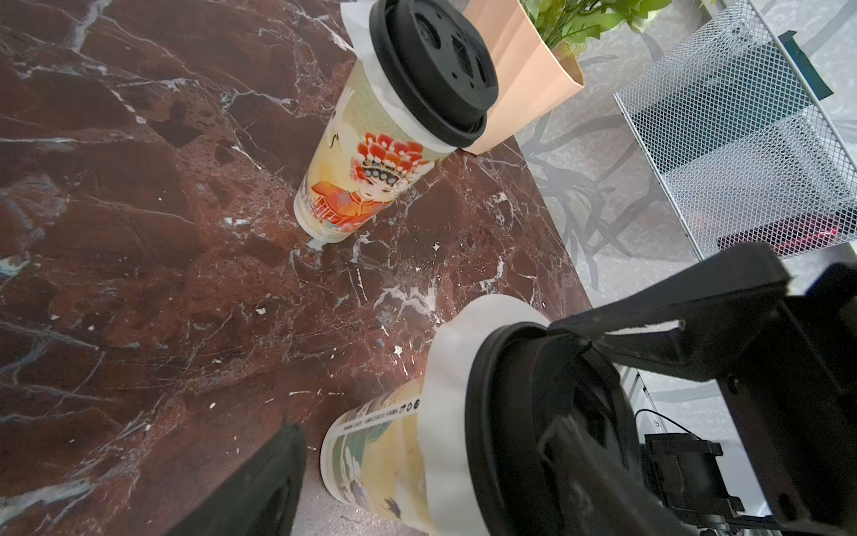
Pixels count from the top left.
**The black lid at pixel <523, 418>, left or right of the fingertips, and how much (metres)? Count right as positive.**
+0.031

